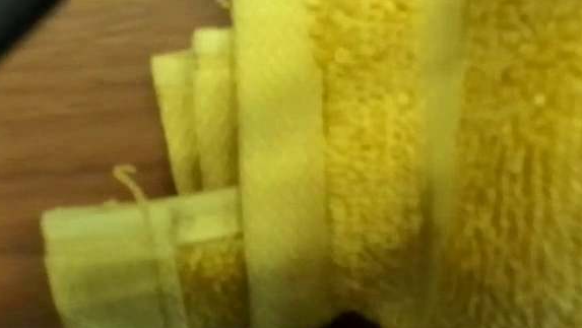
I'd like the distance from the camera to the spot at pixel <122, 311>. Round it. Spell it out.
thirteen centimetres
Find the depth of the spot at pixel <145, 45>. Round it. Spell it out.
thirteen centimetres
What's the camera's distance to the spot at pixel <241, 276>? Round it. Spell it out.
thirteen centimetres
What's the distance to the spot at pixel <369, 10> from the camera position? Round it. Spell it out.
twelve centimetres
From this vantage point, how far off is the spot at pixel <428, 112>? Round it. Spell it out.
twelve centimetres
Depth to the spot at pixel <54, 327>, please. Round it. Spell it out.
fourteen centimetres
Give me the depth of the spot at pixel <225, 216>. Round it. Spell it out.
thirteen centimetres
